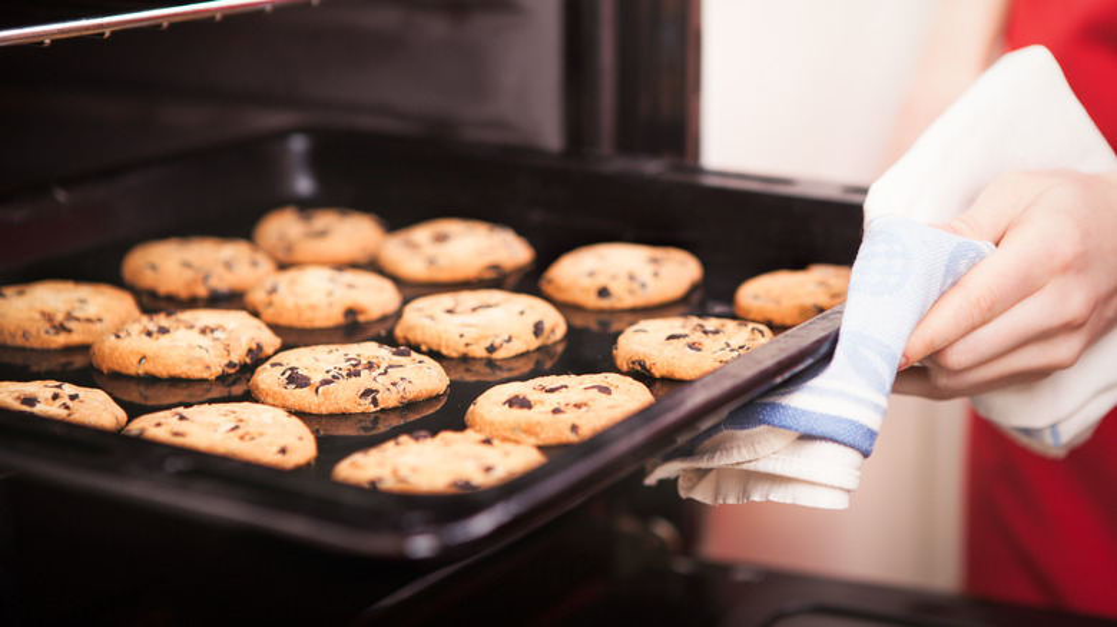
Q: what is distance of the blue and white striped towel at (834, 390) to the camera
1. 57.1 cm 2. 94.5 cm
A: 1
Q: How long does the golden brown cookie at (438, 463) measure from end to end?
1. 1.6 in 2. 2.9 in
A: 2
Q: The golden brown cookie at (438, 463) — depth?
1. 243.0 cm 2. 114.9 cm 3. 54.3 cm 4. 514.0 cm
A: 3
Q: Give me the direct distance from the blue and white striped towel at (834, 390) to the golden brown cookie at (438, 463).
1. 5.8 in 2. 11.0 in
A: 1
